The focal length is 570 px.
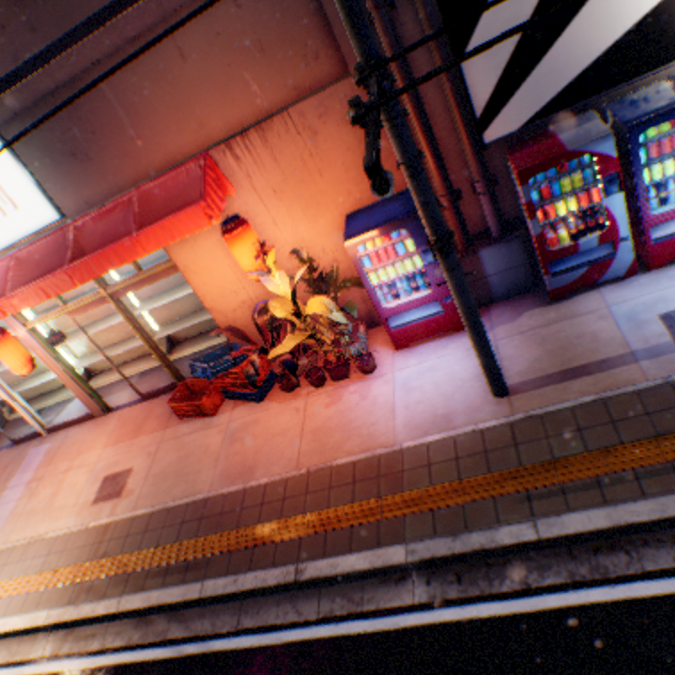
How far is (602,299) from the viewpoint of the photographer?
26.4 ft

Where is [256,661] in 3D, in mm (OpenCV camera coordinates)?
(-925, 3669, 6161)

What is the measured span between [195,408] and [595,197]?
6909 millimetres

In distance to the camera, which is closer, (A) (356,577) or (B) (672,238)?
(A) (356,577)

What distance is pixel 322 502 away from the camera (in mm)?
7313

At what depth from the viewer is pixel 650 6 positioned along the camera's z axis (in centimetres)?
689

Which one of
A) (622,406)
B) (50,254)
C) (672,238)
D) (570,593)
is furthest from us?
(50,254)

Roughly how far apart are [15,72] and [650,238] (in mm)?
8723

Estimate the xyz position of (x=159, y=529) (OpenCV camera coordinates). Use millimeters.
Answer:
(-2686, 2905, 8251)

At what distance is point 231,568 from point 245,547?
1.06ft

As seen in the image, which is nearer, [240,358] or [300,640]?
[300,640]

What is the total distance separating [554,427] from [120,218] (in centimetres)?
665

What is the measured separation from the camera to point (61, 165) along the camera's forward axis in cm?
875

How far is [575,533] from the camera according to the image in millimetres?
5650

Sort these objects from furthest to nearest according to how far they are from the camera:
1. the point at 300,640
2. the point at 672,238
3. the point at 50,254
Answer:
the point at 50,254 → the point at 672,238 → the point at 300,640

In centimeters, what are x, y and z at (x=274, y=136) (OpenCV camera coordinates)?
(-91, -276, 809)

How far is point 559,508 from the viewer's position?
233 inches

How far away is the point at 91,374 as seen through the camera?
44.2 feet

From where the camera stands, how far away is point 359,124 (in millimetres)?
3617

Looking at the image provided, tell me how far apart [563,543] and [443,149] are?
17.2 feet

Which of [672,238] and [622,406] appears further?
[672,238]

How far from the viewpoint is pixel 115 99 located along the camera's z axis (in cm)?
815

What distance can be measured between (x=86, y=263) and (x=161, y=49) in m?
3.11
